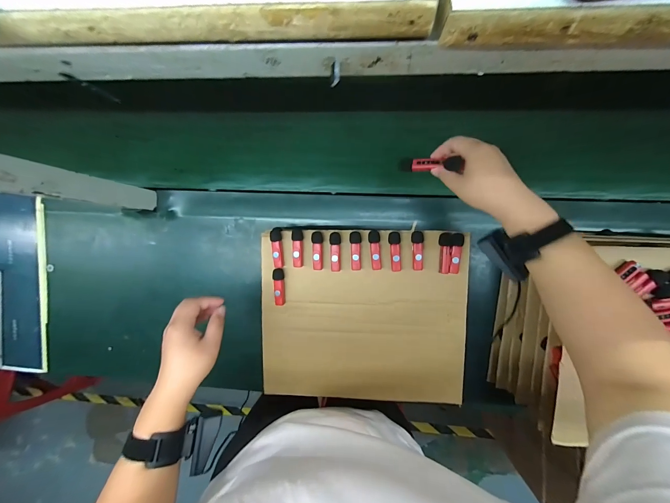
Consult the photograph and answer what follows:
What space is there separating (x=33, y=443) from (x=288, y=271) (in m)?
1.96

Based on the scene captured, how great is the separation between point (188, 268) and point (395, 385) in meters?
0.48

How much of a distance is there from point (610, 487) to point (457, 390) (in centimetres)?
30.3

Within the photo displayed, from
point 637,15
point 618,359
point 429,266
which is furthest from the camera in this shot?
point 429,266

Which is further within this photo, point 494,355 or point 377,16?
point 494,355

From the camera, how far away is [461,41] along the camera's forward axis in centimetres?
11.9

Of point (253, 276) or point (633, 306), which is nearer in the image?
point (633, 306)

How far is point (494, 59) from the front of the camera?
0.14m

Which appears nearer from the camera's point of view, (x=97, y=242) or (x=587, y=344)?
(x=587, y=344)

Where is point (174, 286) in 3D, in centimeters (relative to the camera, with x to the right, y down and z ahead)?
(-34.5, 7.5, 62.7)

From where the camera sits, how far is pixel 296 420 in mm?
424

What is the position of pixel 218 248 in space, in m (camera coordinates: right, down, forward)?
(-0.238, -0.006, 0.593)

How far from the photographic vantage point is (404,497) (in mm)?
222

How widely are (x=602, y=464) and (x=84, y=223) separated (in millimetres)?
843

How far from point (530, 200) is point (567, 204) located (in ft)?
0.93

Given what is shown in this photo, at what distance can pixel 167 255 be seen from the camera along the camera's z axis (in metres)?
0.62

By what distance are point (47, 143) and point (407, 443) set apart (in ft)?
2.73

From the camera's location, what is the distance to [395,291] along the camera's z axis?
1.638ft

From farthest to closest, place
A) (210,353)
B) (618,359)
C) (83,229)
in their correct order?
(83,229) → (210,353) → (618,359)

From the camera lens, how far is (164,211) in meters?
0.59

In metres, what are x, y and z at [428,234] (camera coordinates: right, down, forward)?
(0.152, -0.027, 0.475)

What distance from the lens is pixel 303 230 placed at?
49.7cm

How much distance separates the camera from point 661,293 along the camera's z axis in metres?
0.39
